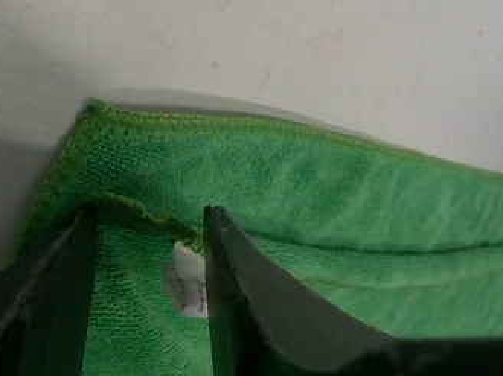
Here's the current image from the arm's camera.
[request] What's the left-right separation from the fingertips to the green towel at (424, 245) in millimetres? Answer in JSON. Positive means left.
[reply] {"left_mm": -136}
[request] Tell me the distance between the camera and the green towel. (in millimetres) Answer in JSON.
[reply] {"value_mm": 312}
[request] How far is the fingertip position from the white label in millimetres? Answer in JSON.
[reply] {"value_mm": 38}
